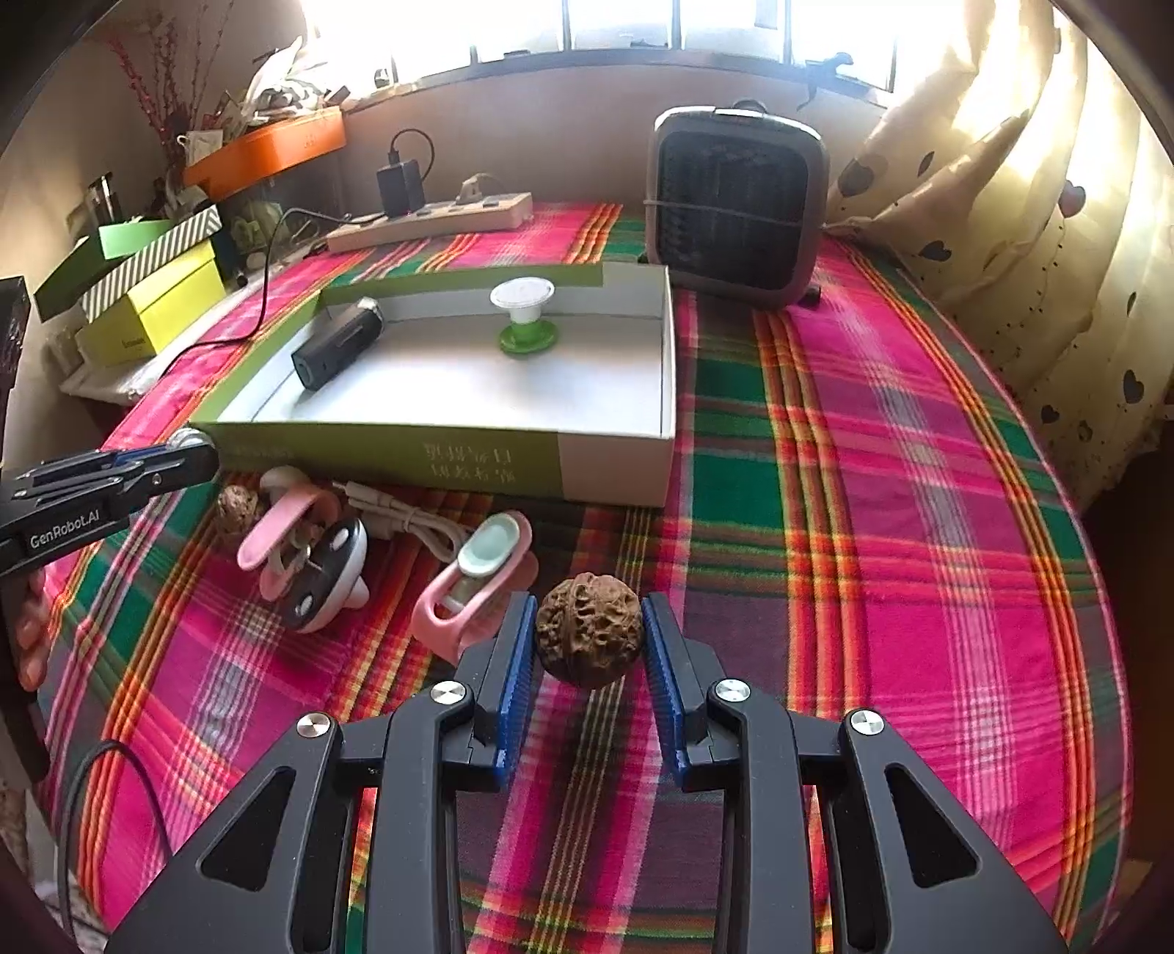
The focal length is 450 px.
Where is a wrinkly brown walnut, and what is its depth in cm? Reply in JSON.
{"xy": [589, 630], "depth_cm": 10.2}
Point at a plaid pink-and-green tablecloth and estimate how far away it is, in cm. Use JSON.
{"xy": [918, 514], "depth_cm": 15.8}
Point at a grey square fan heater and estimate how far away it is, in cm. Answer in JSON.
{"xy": [734, 206], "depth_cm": 22.6}
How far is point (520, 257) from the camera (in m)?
0.344
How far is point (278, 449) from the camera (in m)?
0.172
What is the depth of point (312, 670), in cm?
12.8
